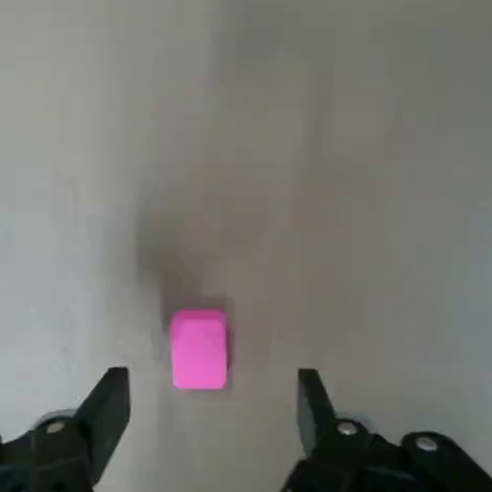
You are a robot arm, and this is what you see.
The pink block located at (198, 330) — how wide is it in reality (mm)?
Around 23 mm across.
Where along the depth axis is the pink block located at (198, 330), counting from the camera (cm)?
The depth is 17.4 cm.
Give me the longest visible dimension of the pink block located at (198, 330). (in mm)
Roughly 34 mm at its longest.
